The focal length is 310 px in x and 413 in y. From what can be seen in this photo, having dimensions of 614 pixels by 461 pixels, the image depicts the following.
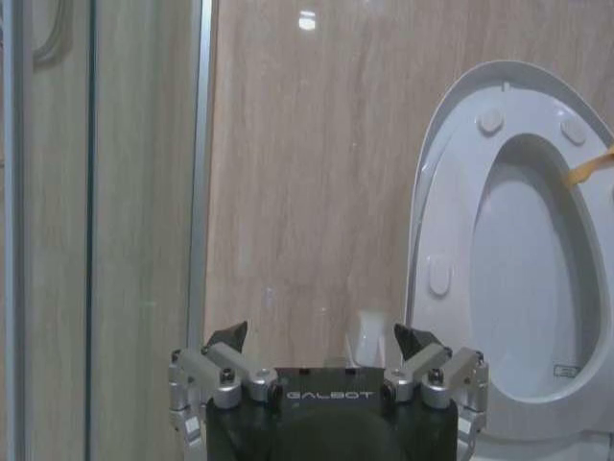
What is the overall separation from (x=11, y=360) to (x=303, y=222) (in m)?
0.556

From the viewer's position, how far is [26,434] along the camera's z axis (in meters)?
0.355

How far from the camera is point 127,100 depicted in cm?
68.0

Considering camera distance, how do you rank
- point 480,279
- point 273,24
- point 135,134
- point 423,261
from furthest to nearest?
point 273,24, point 135,134, point 480,279, point 423,261

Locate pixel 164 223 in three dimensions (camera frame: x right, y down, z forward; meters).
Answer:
(-0.329, -0.023, 0.691)

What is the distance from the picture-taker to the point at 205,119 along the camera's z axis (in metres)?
0.726

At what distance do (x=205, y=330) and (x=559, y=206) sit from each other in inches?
30.29

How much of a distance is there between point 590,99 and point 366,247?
631 millimetres

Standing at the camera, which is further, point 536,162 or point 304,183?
point 304,183

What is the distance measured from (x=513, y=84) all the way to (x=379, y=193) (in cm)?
33.5

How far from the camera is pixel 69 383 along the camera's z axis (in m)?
0.397

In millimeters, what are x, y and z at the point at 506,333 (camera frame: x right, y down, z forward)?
(328, 122, 515)

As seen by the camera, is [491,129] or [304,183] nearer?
[491,129]

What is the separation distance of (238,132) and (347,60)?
0.992ft

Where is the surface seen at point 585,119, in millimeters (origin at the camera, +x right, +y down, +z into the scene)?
(444, -142, 494)

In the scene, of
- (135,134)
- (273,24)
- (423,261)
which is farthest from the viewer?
(273,24)

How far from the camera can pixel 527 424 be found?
0.452m

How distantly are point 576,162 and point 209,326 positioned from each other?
0.784 meters

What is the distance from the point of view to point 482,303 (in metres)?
0.513

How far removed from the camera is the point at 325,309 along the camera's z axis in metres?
0.794

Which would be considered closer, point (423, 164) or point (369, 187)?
point (423, 164)

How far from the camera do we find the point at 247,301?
0.791 meters

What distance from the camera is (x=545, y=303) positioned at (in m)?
0.513
